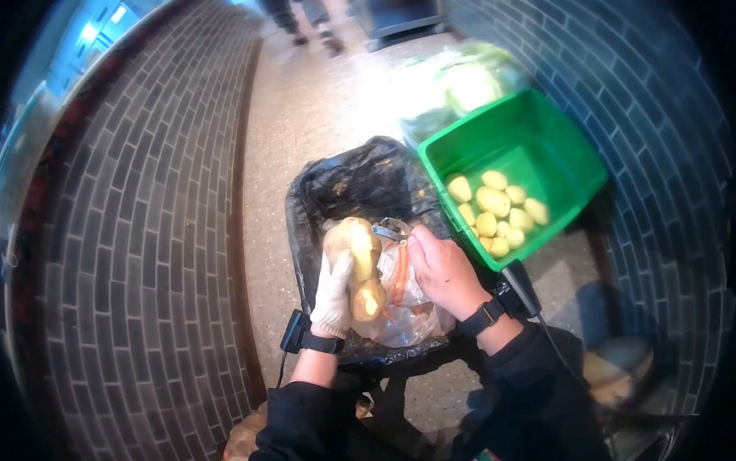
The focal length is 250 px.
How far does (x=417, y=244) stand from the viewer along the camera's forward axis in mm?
309

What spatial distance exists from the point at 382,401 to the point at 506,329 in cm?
69.3

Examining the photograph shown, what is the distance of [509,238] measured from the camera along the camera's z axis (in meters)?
0.661

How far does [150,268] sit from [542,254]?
1.316 meters

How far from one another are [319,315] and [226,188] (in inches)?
39.73

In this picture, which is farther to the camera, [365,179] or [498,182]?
[498,182]

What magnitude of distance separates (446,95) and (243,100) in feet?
4.512

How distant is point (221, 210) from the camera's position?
98.6cm

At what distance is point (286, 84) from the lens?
4.504 feet

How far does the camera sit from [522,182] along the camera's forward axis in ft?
2.369

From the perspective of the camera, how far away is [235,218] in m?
1.070

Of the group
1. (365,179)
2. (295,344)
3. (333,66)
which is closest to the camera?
(295,344)

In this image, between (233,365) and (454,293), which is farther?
(233,365)

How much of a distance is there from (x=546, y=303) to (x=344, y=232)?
0.785 metres

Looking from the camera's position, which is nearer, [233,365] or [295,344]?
[295,344]

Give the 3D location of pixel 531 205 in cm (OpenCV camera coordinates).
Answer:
(54.3, -8.3, 69.4)

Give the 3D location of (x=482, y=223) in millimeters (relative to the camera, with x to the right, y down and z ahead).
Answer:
(358, -21, 719)

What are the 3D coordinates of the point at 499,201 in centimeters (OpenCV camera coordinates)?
(42.1, -9.5, 71.5)

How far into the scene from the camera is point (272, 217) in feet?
3.460

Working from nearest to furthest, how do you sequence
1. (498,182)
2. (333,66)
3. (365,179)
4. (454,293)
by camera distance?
(454,293) < (365,179) < (498,182) < (333,66)

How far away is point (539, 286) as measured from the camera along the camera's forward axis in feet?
2.281

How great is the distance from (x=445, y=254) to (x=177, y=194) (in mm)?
974

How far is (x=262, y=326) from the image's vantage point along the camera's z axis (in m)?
0.940
